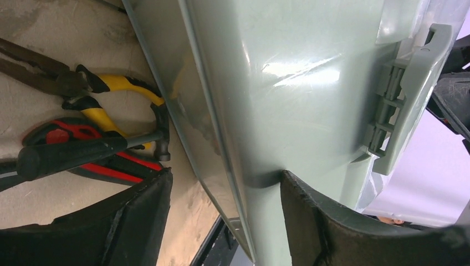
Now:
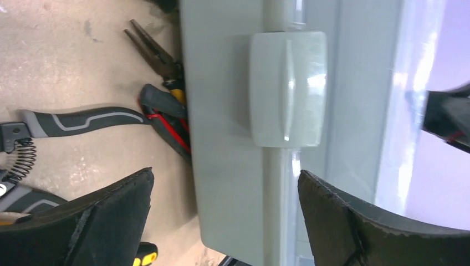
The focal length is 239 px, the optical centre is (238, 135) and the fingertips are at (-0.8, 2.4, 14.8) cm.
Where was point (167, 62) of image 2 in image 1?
[59, 73]
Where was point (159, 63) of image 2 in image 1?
[44, 80]
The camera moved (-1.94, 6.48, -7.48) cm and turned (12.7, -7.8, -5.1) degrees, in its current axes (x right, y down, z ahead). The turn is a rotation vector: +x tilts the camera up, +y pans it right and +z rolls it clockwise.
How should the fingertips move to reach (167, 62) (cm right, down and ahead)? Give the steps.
Same point in image 1: (59, 73)
Lens distortion: small
Corrected for the turn = (59, 73) rotated by (-12.7, 7.8, 5.1) degrees = (114, 118)
Parallax in y = 118 − 62 = 56 px
Pixels from centre = 118 − 135 = -17 px
Depth = (focal length × move down − pixels from centre × move ahead) / parallax = (239 × 6.48 − (-17) × (-7.48)) / 56 = (1548.72 − 127.16) / 56 = 1421.56 / 56 = 25.4 cm
Right of the camera = (x − centre x) × depth / focal length = (167 − 238) × 25.4 / 239 = -7.5 cm
Down from the camera = (y − centre y) × depth / focal length = (62 − 135) × 25.4 / 239 = -7.8 cm
Offset = (right, down, depth) − fingertips = (-7.5, -7.8, 25.4) − (-0.8, 2.4, 14.8) = (-6.7, -10.2, 10.6) cm
If I closed now, would that point be between the fingertips? no
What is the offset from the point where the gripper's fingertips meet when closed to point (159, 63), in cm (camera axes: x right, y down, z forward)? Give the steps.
Same point in image 1: (44, 80)
Lens distortion: small
Corrected for the turn = (44, 80) rotated by (-12.7, 7.8, 5.1) degrees = (100, 123)
Parallax in y = 123 − 63 = 60 px
Pixels from centre = 123 − 135 = -12 px
Depth = (focal length × move down − pixels from centre × move ahead) / parallax = (239 × 6.48 − (-12) × (-7.48)) / 60 = (1548.72 − 89.76) / 60 = 1458.96 / 60 = 24.3 cm
Right of the camera = (x − centre x) × depth / focal length = (159 − 238) × 24.3 / 239 = -8.0 cm
Down from the camera = (y − centre y) × depth / focal length = (63 − 135) × 24.3 / 239 = -7.3 cm
Offset = (right, down, depth) − fingertips = (-8.0, -7.3, 24.3) − (-0.8, 2.4, 14.8) = (-7.2, -9.7, 9.5) cm
If I closed now, would that point be between the fingertips? no
